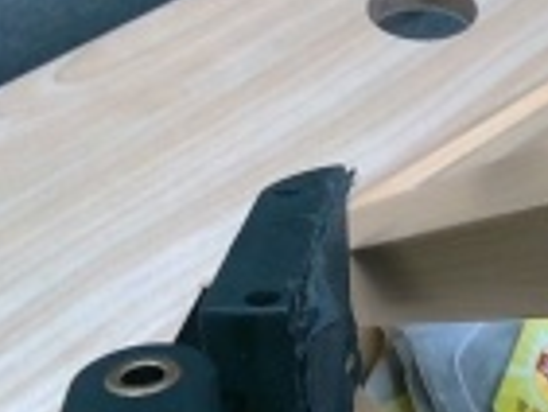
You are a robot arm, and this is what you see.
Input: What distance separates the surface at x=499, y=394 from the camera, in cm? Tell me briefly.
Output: 17.8 cm.
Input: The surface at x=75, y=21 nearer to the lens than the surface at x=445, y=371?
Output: no
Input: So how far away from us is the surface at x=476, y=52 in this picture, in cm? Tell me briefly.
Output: Roughly 35.8 cm from the viewpoint.
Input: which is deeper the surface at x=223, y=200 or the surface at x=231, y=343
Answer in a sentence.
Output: It would be the surface at x=223, y=200.
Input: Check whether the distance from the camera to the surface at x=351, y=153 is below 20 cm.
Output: no
